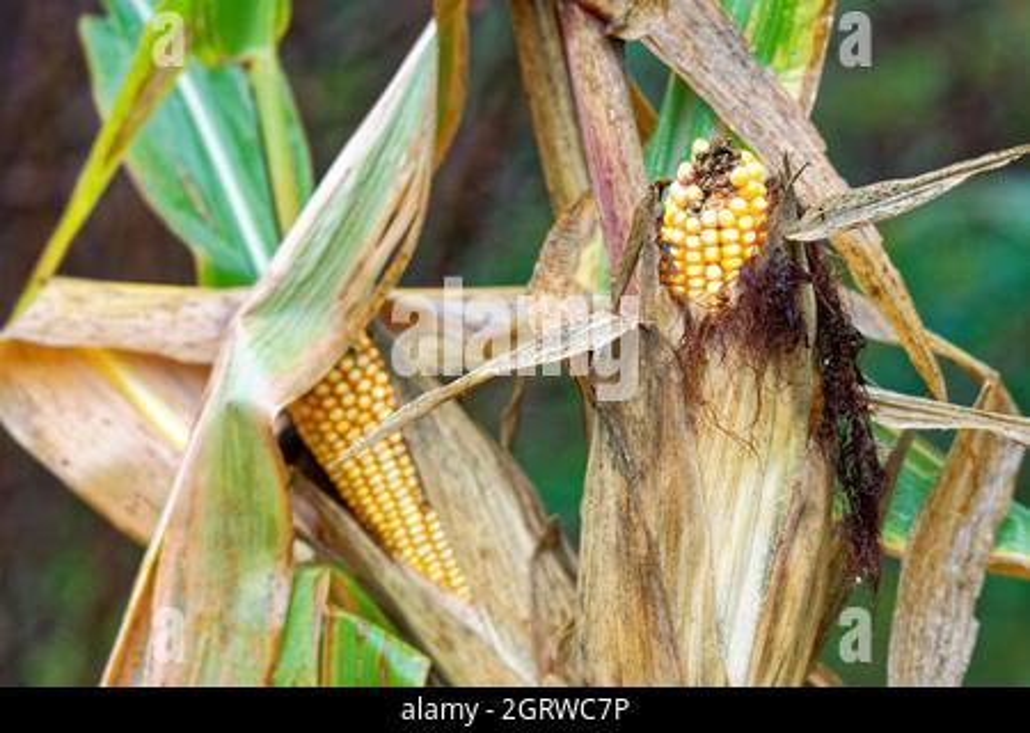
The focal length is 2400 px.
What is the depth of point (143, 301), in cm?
89.4
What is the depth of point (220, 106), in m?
1.006
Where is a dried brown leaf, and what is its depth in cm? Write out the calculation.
Location: (506, 365)
Edges: (335, 461), (630, 319)
Span in the image = sqrt((630 - 335)**2 + (461 - 319)**2) = 327 px
Real span ~ 9.9 cm
Depth = focal length * real span / span in the image = 2400 * 9.9 / 327 = 72.7 cm
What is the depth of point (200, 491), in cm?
83.9
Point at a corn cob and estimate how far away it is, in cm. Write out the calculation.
Location: (376, 466)
Edges: (330, 372), (463, 598)
Span in the image = sqrt((463 - 330)**2 + (598 - 372)**2) = 262 px
Real span ~ 9.5 cm
Depth = focal length * real span / span in the image = 2400 * 9.5 / 262 = 87.0 cm
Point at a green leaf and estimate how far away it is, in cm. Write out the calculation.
Location: (266, 376)
Edges: (165, 683), (431, 28)
Span in the image = sqrt((431 - 165)**2 + (683 - 28)**2) = 707 px
Real span ~ 24.7 cm
Depth = focal length * real span / span in the image = 2400 * 24.7 / 707 = 83.8 cm
